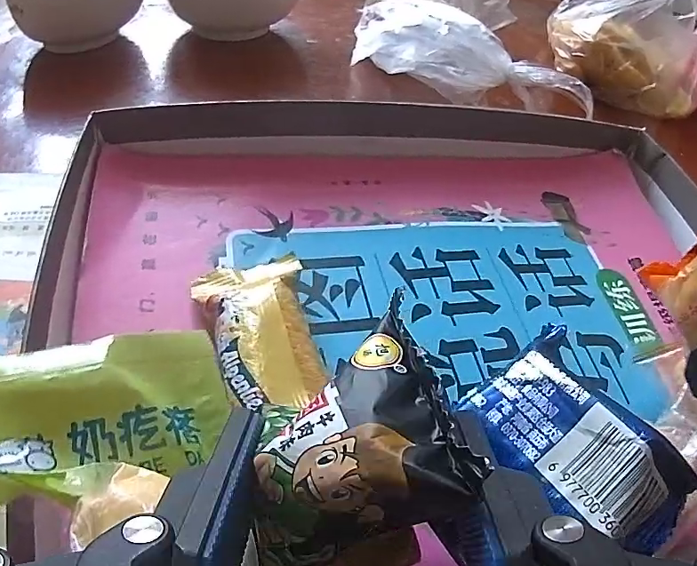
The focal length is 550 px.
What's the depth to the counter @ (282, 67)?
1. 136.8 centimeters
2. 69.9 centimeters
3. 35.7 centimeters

3.

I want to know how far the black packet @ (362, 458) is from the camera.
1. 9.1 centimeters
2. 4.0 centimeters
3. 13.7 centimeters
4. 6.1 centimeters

1.

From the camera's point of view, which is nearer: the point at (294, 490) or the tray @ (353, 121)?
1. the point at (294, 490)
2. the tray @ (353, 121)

1.

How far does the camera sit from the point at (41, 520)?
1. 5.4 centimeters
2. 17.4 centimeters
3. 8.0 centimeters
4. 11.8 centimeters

4.

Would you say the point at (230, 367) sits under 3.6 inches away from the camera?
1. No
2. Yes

1.

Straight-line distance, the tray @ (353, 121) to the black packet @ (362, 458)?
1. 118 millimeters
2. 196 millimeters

2.

